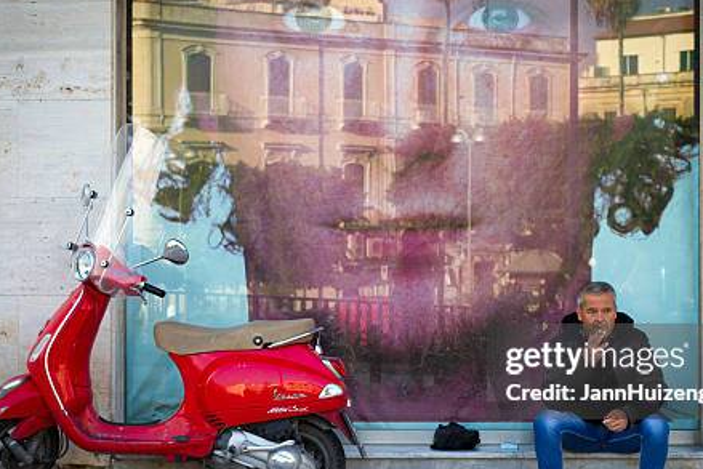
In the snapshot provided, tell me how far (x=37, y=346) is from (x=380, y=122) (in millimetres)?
2360

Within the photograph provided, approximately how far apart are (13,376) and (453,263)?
258 centimetres

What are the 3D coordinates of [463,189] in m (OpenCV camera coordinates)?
(0.65, -0.26, 8.27)

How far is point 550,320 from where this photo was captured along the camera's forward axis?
8.22m

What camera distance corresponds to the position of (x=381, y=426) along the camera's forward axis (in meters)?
8.19

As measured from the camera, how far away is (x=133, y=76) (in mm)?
8285

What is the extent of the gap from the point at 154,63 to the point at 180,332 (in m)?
1.79

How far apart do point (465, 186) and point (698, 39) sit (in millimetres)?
1579

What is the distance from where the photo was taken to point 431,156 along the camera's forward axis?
830 centimetres

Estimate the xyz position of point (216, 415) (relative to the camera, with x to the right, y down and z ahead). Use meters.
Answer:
(-0.69, 0.93, 7.29)

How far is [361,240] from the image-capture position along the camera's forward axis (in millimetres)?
8316

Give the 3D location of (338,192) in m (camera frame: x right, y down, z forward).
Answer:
(-0.07, -0.24, 8.33)

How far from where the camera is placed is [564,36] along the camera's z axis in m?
8.25

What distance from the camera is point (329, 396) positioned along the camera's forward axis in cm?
721

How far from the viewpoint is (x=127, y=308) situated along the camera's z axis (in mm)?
8244

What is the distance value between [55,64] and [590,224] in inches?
126

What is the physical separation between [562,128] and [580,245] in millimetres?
687

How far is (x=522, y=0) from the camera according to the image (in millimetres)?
8265
